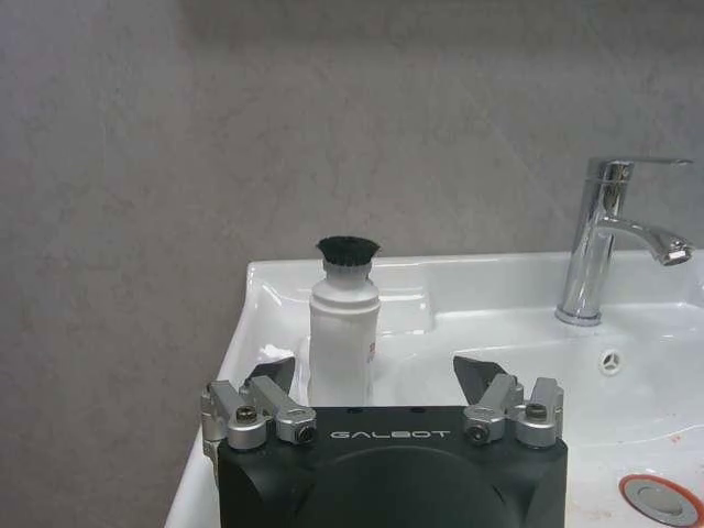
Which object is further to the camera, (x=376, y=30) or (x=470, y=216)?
(x=470, y=216)

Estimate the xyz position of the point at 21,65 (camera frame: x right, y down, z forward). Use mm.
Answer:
(-341, -207, 432)

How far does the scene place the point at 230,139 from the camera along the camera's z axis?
476 millimetres

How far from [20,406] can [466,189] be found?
60.9 cm

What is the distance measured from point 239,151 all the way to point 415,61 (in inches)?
8.71

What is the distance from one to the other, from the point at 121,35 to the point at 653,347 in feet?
2.16

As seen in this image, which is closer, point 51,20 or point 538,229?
point 51,20

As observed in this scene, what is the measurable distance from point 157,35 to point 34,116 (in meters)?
0.15

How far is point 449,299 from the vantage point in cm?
52.3

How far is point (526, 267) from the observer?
0.54m

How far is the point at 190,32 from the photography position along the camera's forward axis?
0.44 m

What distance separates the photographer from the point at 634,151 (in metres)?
0.54

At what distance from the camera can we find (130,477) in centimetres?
56.6

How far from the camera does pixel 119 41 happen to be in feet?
1.44

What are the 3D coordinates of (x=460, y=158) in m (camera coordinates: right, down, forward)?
(0.124, -0.132, 0.515)

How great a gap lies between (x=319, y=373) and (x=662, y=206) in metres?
0.55

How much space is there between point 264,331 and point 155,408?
256 mm

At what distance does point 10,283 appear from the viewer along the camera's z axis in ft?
1.59

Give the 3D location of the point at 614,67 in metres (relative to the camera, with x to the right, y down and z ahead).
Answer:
(0.308, -0.241, 0.511)

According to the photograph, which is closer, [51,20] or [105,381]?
[51,20]

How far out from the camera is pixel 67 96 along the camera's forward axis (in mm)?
444
